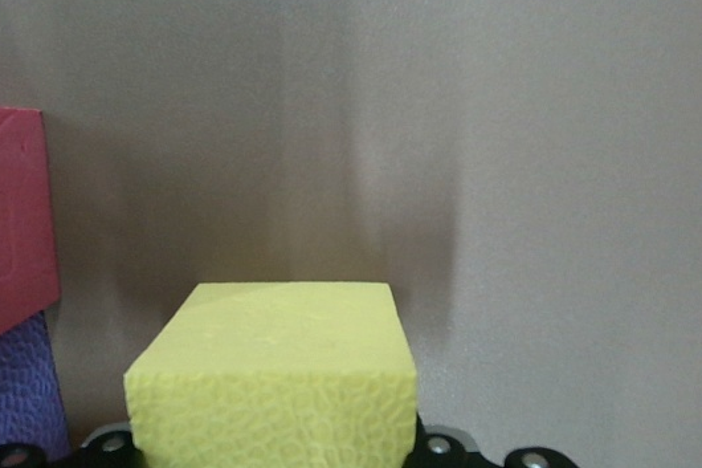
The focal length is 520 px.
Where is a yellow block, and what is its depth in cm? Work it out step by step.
Position in the image: (272, 395)
Opposite edges: (129, 408), (415, 408)
Apparent size = 415 - 129 = 286 px
True size ≈ 5.9 cm
Distance from the camera = focal length * true size / apparent size = 520 * 5.9 / 286 = 10.7 cm
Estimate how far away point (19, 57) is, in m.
0.151
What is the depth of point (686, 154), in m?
0.154
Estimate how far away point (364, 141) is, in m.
0.154
